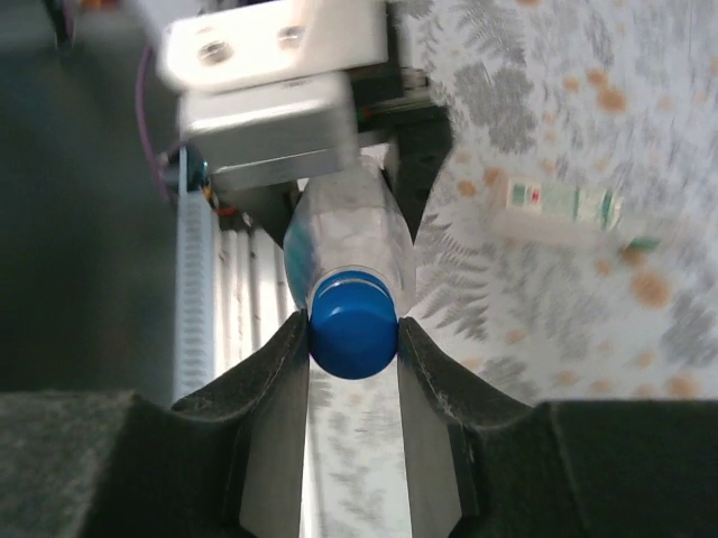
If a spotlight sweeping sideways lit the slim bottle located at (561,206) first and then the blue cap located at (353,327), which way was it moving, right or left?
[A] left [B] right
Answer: A
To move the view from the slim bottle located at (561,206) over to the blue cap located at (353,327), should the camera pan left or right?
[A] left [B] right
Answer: A
